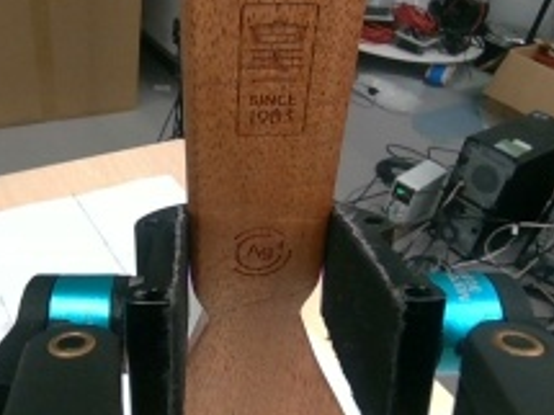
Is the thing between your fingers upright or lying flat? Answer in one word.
Upright
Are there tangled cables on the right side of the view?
Yes, there are.
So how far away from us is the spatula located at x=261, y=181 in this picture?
3.7 inches
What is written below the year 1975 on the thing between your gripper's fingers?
The year there isn't 1975; it's 1983.
